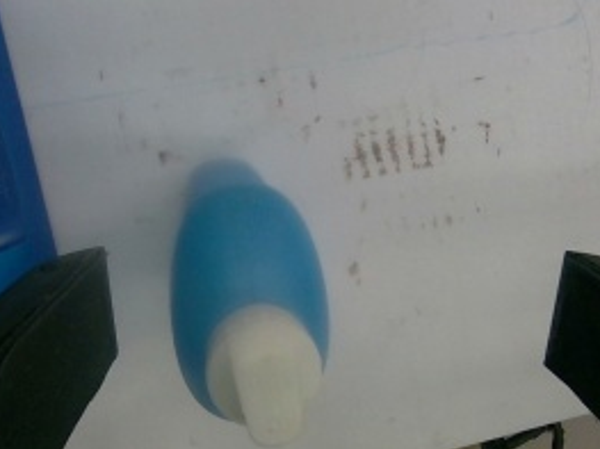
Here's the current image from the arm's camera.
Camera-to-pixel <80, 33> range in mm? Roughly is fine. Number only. 280
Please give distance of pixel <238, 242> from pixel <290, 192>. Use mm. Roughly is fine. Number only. 162
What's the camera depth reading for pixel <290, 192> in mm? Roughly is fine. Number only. 322
